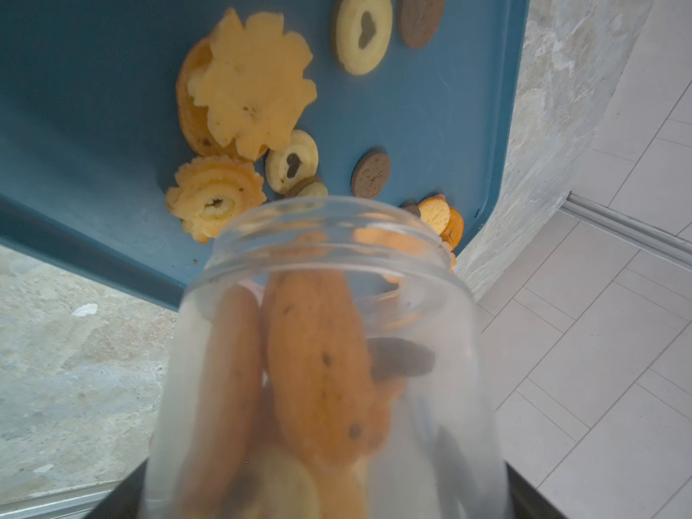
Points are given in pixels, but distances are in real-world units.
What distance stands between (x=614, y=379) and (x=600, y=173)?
1.262 ft

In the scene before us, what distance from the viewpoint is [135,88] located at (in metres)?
0.093

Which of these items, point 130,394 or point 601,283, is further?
point 601,283

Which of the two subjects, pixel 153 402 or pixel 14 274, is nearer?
pixel 14 274

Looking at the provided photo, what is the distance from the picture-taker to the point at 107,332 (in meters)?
0.133

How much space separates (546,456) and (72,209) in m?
0.812

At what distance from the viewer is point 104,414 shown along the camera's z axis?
15.7cm

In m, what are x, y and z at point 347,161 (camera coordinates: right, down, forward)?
(0.000, -0.054, 0.174)

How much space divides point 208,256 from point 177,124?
0.060 metres

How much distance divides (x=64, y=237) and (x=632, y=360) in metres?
0.859

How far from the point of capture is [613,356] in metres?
0.620

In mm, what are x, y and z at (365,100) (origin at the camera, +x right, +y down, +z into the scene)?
(10, -79, 160)

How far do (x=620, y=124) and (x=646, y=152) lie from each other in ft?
0.217

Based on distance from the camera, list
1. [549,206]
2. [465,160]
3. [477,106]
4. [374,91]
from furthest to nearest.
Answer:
1. [549,206]
2. [465,160]
3. [477,106]
4. [374,91]

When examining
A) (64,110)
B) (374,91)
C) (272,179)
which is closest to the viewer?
(64,110)

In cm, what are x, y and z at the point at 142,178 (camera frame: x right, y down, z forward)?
(-7.9, -2.9, 10.7)

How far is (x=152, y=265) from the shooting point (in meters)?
0.128

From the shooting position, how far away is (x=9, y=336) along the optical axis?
0.105 meters

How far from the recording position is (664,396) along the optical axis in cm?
57.5

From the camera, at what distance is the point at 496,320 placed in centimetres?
72.0

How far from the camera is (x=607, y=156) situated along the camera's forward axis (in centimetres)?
59.8

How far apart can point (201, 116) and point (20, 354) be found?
0.122 metres

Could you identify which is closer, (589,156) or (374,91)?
(374,91)
